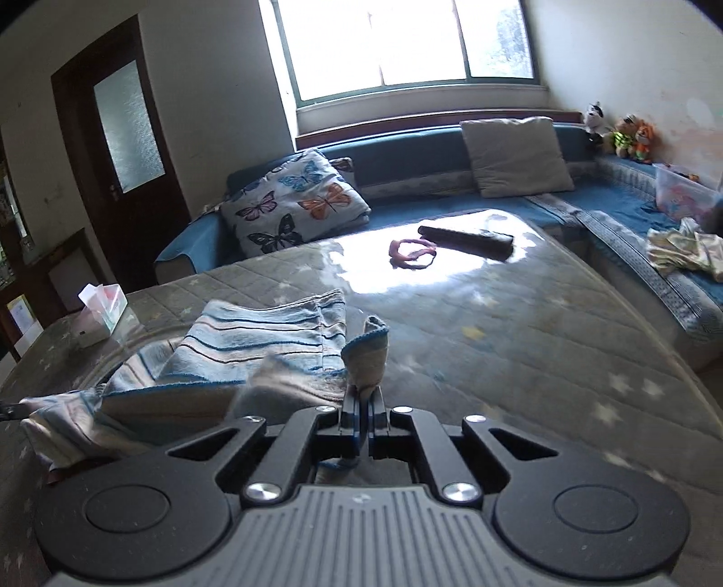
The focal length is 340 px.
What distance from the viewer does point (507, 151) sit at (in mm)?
1608

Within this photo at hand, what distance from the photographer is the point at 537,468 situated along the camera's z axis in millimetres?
58

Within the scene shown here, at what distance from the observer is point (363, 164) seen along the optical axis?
1740 mm

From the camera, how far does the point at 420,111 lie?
222.8cm

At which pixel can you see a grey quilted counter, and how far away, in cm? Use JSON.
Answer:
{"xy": [520, 325], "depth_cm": 32.3}

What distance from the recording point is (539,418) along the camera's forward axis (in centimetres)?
23.0

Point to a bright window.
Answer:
[407, 45]

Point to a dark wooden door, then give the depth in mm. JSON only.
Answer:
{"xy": [122, 149], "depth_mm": 1901}

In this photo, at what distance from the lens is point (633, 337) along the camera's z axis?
265 millimetres

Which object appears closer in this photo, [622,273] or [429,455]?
[429,455]

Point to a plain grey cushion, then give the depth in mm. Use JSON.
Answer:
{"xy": [515, 156], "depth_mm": 1605}

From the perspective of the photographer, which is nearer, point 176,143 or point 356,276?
point 356,276

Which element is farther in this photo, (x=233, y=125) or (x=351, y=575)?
(x=233, y=125)

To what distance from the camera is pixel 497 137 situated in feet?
5.21

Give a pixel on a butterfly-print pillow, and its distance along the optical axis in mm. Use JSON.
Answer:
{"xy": [298, 203], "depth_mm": 1503}

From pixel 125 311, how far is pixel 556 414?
28.55 inches

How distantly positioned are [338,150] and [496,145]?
889mm

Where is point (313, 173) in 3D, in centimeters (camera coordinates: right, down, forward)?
(-24.6, -69.4, 157.2)

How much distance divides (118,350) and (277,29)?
2647 millimetres

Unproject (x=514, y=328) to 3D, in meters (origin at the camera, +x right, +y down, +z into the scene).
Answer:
(0.157, 0.018, 0.322)

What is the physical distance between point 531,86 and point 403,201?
1802 mm

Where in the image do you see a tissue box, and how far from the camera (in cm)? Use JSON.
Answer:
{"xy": [100, 312], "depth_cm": 46.5}

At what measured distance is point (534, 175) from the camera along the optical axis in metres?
1.60
